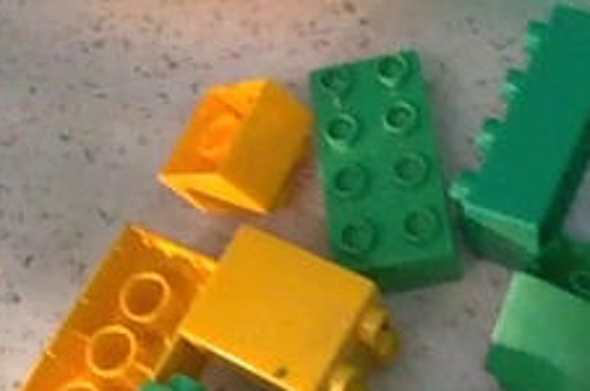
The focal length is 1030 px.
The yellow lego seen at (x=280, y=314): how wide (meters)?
A gripper closing on the yellow lego seen at (x=280, y=314) needs an opening of about 0.032 m.
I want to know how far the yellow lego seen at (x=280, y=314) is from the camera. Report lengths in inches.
The yellow lego seen at (x=280, y=314) sits 9.5 in from the camera.
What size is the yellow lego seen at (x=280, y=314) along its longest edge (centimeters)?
Measured end to end, the yellow lego seen at (x=280, y=314) is approximately 4.8 cm.
